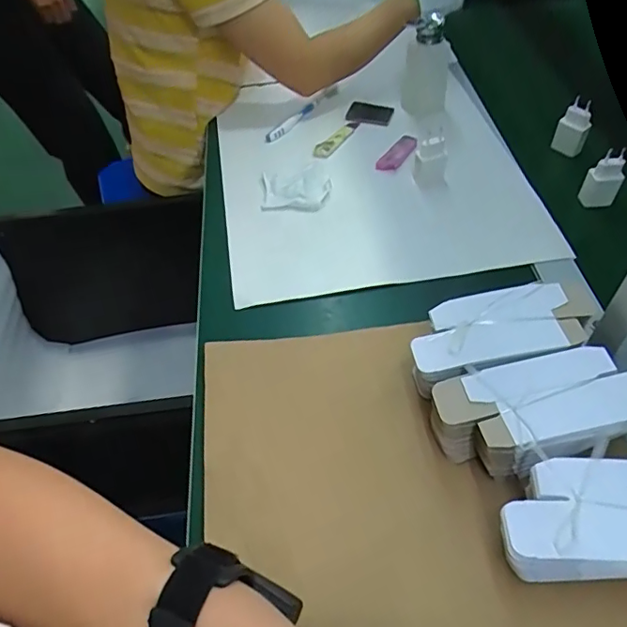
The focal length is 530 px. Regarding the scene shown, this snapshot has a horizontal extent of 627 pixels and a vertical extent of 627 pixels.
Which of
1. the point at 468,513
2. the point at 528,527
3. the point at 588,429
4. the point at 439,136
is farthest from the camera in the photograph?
the point at 439,136

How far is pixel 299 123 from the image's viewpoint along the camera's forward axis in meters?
0.855

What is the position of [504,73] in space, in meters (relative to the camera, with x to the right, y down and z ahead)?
(0.535, -0.672, 1.484)

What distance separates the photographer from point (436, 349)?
1.591ft

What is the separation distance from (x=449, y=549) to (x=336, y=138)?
599 millimetres

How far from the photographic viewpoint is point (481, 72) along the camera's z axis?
1.468m

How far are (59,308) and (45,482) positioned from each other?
33.76 inches

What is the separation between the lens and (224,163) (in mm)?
815

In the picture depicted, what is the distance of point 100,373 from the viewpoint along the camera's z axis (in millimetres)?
1113

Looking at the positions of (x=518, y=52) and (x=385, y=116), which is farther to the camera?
(x=518, y=52)

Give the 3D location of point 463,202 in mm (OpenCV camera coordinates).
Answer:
(215, -160, 762)

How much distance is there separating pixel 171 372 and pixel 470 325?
79.1 cm

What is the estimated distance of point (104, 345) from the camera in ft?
3.679

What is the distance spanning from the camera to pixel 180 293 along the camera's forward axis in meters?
1.065

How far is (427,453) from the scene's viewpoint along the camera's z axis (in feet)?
1.672

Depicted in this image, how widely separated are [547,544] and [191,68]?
2.609 feet

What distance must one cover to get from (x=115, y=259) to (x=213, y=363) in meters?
0.494

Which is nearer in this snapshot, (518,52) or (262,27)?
(262,27)

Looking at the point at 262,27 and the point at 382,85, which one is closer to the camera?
the point at 262,27

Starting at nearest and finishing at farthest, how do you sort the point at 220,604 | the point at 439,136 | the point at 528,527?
the point at 220,604 → the point at 528,527 → the point at 439,136

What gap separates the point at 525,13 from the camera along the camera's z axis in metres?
1.377

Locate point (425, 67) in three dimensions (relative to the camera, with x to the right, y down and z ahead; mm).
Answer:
(173, -380, 816)

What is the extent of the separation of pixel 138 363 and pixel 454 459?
0.817m
